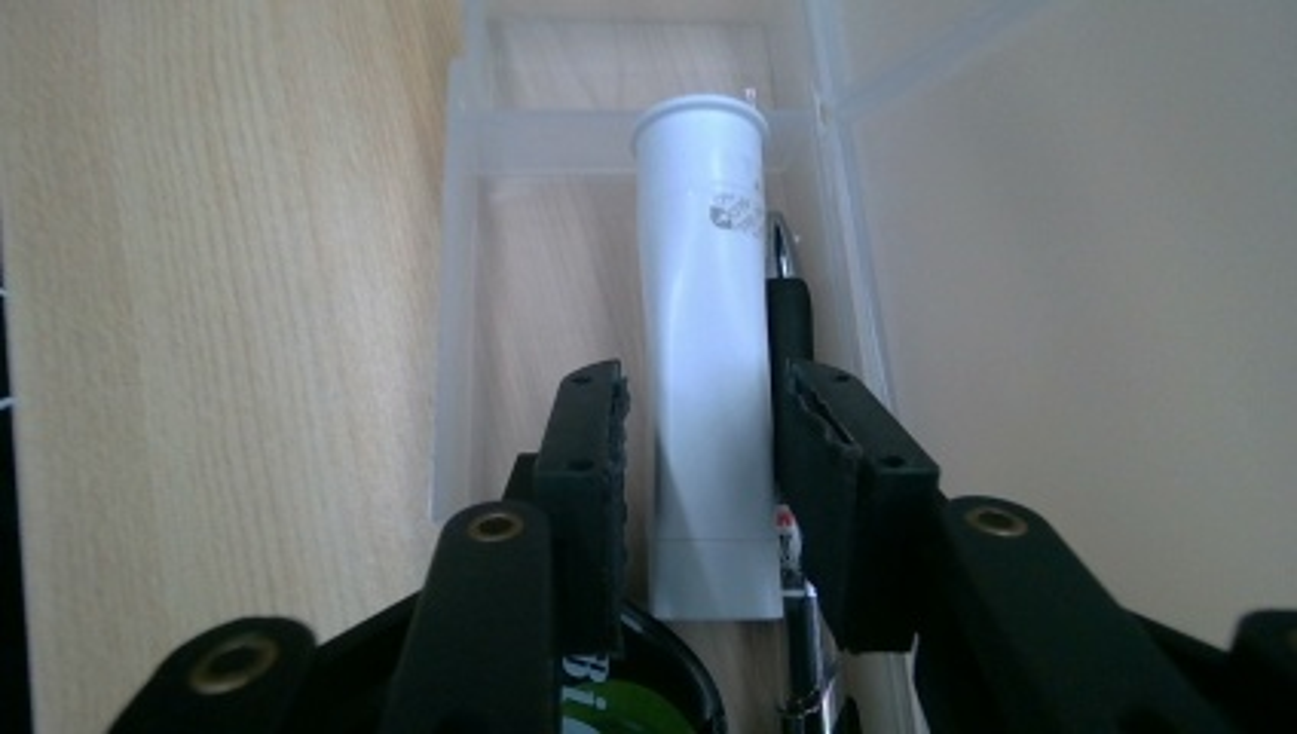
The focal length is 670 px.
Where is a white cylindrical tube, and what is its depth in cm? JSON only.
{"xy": [698, 133], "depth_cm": 9.4}
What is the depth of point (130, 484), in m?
0.118
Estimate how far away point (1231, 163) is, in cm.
15.5
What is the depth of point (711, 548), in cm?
8.9
